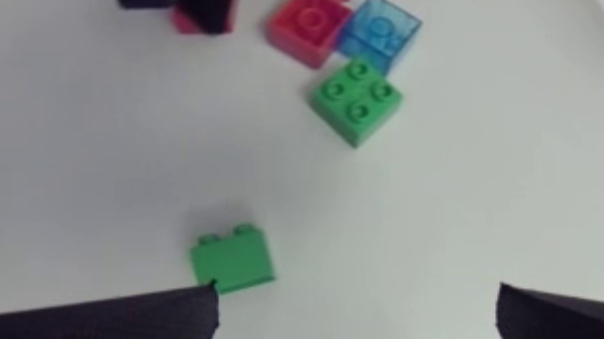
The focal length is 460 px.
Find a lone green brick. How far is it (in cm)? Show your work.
Pixel: (233, 259)
Opposite edges: (223, 234), (238, 290)
Span in pixels = √((238 − 223)² + (290 − 234)²) = 58 px
Real span ≈ 2.3 cm
Distance from the camera = focal length × real span / span in pixels = 460 × 2.3 / 58 = 18.2 cm
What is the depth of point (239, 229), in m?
0.183
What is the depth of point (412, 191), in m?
0.226
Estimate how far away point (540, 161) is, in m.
0.240
